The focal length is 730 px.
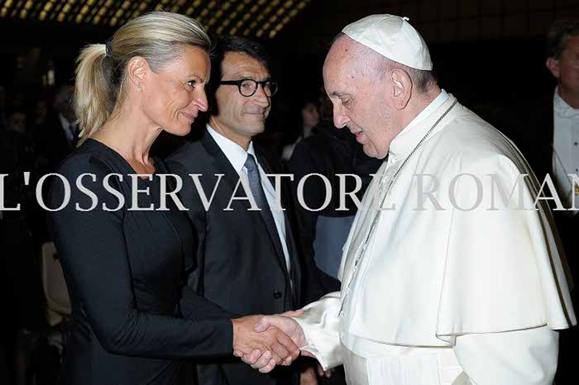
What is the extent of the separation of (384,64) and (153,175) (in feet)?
2.60

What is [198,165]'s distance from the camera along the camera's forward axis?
8.92 ft

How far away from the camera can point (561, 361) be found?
4.21 meters

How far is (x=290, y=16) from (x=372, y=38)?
10.7m

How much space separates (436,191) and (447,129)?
8.5 inches

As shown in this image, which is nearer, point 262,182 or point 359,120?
point 359,120

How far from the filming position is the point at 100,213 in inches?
76.0

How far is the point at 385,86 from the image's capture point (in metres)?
2.07

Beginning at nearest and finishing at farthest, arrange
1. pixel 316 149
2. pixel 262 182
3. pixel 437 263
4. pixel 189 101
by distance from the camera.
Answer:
pixel 437 263 < pixel 189 101 < pixel 262 182 < pixel 316 149

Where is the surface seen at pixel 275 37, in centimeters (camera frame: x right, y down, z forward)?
(-25, -272, 1277)

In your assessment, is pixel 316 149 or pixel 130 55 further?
pixel 316 149

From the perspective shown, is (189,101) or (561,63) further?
(561,63)

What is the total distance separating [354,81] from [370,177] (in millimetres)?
1596

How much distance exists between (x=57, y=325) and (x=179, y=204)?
2084 millimetres

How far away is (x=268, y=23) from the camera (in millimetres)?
12766

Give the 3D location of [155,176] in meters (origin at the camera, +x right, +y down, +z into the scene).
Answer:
(-0.42, -0.05, 2.30)

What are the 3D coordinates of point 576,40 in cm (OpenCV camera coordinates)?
(147, -78, 373)

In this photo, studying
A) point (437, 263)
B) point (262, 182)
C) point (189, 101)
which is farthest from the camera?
point (262, 182)

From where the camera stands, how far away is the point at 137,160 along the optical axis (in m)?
2.25

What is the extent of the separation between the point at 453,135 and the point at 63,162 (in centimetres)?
109

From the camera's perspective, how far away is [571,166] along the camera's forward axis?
377cm

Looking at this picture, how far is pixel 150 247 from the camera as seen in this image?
6.73 feet

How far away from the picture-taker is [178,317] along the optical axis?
2154mm
